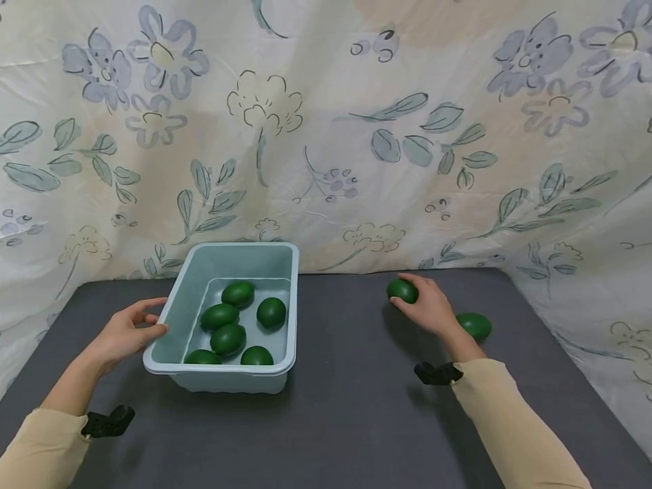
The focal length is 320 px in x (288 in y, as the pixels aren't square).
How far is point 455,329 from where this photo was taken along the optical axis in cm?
49.7

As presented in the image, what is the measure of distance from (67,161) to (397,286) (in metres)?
0.606

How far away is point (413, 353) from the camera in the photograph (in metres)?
0.605

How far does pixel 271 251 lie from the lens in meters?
0.620

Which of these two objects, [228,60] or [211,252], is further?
[211,252]

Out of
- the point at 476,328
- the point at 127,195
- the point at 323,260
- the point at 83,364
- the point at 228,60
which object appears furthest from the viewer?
the point at 323,260

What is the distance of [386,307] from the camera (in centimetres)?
68.4

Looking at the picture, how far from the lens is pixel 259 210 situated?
0.583 m

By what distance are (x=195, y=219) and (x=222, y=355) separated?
11.01 inches

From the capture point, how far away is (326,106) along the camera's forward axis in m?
0.471

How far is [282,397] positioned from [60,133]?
22.48 inches

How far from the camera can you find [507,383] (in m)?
0.424

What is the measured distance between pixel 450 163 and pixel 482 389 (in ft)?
1.273

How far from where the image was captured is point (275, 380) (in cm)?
52.5

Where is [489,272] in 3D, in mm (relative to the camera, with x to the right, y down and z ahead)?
(383, 73, 804)

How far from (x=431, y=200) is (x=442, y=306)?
0.227 m

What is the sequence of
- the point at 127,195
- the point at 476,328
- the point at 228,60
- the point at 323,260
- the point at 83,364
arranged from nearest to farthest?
1. the point at 83,364
2. the point at 228,60
3. the point at 127,195
4. the point at 476,328
5. the point at 323,260

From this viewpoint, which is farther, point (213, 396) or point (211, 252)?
point (211, 252)

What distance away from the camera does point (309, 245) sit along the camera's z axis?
671mm

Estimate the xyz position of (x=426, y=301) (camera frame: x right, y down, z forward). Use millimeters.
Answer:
(160, 103, 536)

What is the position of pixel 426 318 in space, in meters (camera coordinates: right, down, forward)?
(0.155, 0.129, 0.520)

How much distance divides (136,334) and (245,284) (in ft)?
0.858
